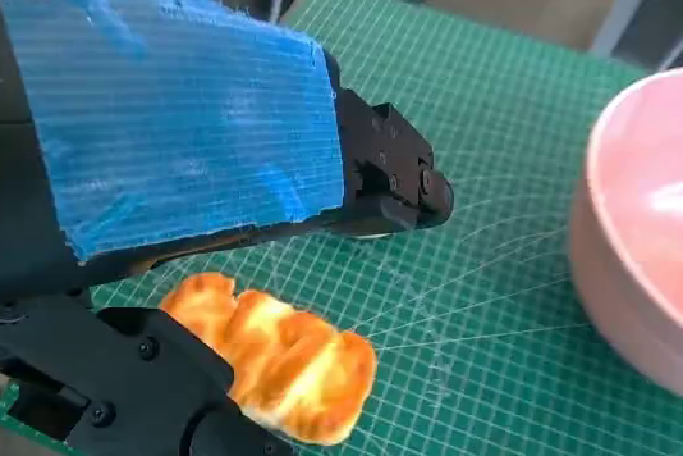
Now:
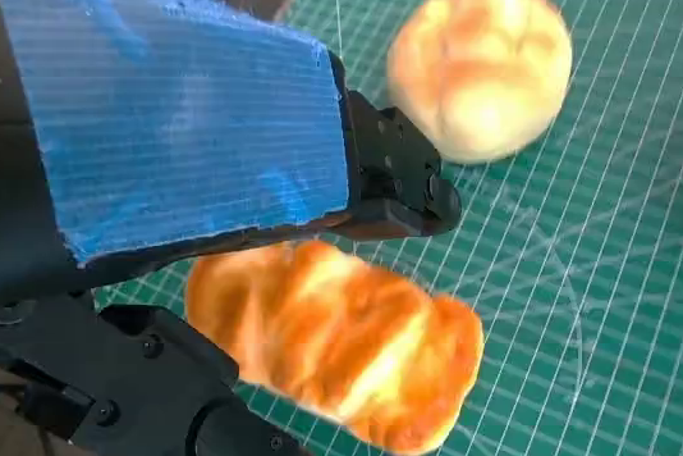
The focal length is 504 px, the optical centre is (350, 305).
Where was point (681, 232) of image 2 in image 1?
[503, 293]
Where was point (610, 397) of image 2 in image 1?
[460, 404]
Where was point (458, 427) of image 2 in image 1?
[357, 428]
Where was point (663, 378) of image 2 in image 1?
[493, 390]
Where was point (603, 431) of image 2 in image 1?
[456, 427]
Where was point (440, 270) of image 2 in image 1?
[341, 316]
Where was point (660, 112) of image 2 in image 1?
[488, 212]
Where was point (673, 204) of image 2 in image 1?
[498, 274]
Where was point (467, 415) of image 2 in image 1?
[364, 420]
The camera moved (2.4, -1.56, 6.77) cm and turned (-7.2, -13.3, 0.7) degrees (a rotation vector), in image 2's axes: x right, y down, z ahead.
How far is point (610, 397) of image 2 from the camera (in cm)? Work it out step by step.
Match in image 1: (460, 404)
Lens distortion: small
Without the rotation = (460, 404) rotated by (7.2, 13.3, -0.7) degrees = (589, 342)
Disparity in y = 342 - 397 = -55 px
Pixels from centre = 342 - 305 = 37 px
Depth = (focal length * move down - pixels from centre * move ahead) / disparity = (504 * (-1.56) - 37 * 6.77) / (-55) = (-786.24 - 250.49) / (-55) = -1036.73 / (-55) = 18.8 cm
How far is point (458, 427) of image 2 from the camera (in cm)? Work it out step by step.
Match in image 1: (357, 428)
Lens distortion: small
Without the rotation = (357, 428) rotated by (7.2, 13.3, -0.7) degrees = (476, 364)
Disparity in y = 364 - 427 = -63 px
Pixels from centre = 364 - 305 = 59 px
Depth = (focal length * move down - pixels from centre * move ahead) / disparity = (504 * (-1.56) - 59 * 6.77) / (-63) = (-786.24 - 399.43) / (-63) = -1185.67 / (-63) = 18.8 cm
